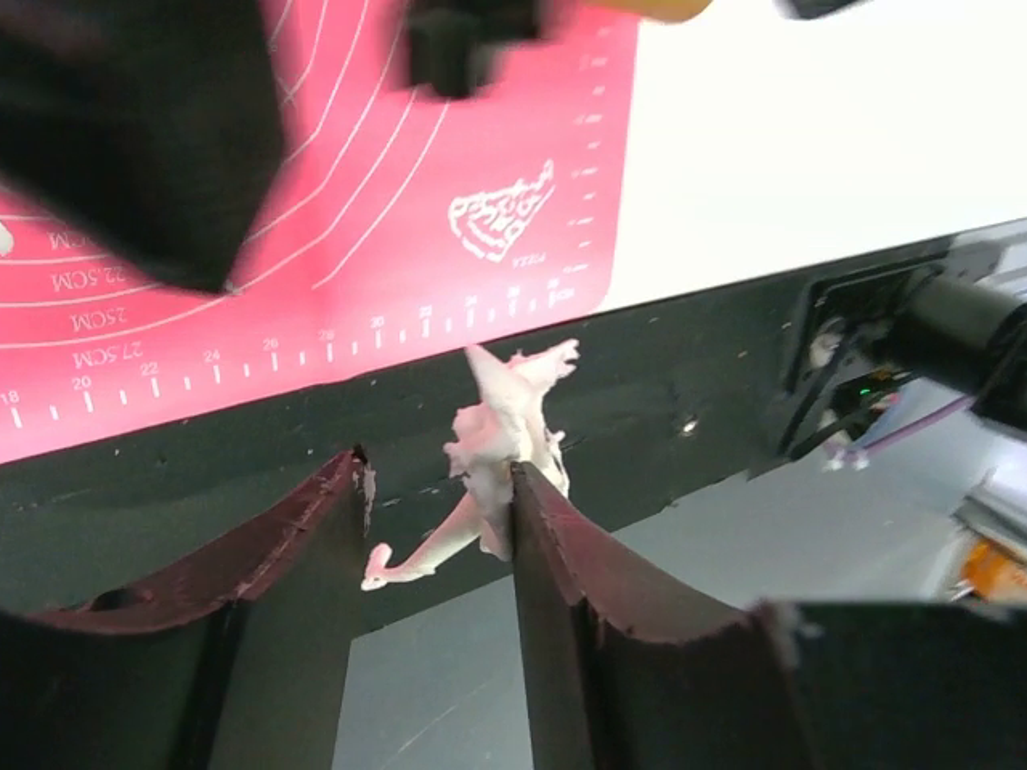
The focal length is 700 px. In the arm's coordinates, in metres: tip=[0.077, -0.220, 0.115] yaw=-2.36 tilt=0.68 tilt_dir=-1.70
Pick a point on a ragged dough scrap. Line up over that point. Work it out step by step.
Ragged dough scrap: at (504, 433)
Going straight down, the gripper lands at: (275, 316)
Offset right in the picture ≈ 0.013 m
Offset up in the picture ≈ 0.009 m (as if seen from straight overhead; perspective puts the point's pixel below the landing spot)
Picture right, in the arm's axes = (cos(yaw), sin(yaw)) = (cos(-2.36), sin(-2.36)) = (-0.710, -0.704)
Picture up, in the arm's axes = (-sin(yaw), cos(yaw)) = (0.704, -0.710)
Move = offset right × picture right + offset up × picture up = 0.013 × (-0.710, -0.704) + 0.009 × (0.704, -0.710) = (-0.003, -0.016) m
Goal = tip + move = (0.077, -0.220) + (-0.003, -0.016) = (0.074, -0.236) m
Length of the move = √((-0.003)² + (-0.016)²) = 0.016 m
Lined up already (within 0.02 m)? 0.016 < 0.02, so yes
